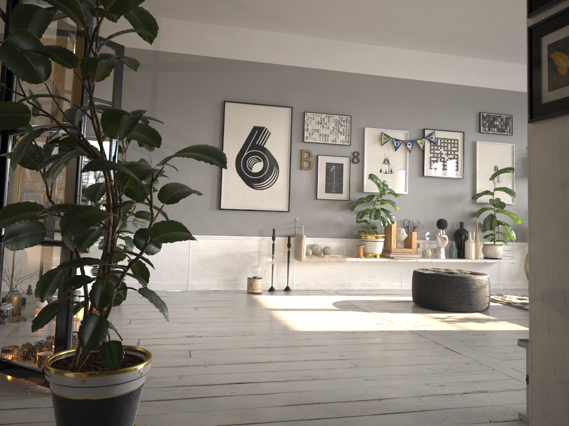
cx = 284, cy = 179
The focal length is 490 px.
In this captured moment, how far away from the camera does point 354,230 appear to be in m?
5.89

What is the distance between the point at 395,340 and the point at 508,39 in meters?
4.12

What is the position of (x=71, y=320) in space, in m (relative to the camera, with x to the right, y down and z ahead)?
(-0.95, 0.63, 2.20)

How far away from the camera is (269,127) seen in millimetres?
5689

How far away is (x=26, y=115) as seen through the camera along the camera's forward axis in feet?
5.87

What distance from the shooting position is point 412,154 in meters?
6.15

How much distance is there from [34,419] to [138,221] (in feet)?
9.67

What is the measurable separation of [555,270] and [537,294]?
123 mm

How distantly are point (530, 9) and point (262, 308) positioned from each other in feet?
11.0

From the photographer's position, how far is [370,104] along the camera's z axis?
19.9 feet

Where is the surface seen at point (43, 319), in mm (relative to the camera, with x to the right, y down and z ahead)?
(-817, 474, 1664)

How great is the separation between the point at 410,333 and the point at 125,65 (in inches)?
156

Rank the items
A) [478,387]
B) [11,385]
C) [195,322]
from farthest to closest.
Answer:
1. [195,322]
2. [478,387]
3. [11,385]

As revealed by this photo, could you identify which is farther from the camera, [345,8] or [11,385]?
[345,8]

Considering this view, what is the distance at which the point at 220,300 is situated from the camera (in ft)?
15.5

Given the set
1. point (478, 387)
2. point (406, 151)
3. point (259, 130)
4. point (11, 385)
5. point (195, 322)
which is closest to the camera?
point (11, 385)

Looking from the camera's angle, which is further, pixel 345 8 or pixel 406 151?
pixel 406 151

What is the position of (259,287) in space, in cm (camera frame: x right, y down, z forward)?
(-27, 114, 522)

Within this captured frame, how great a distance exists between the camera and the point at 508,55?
20.7 ft

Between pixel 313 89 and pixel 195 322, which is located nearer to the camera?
pixel 195 322

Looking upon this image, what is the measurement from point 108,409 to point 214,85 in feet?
14.4

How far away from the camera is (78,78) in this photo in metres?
2.29

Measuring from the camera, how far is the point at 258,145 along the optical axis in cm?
564
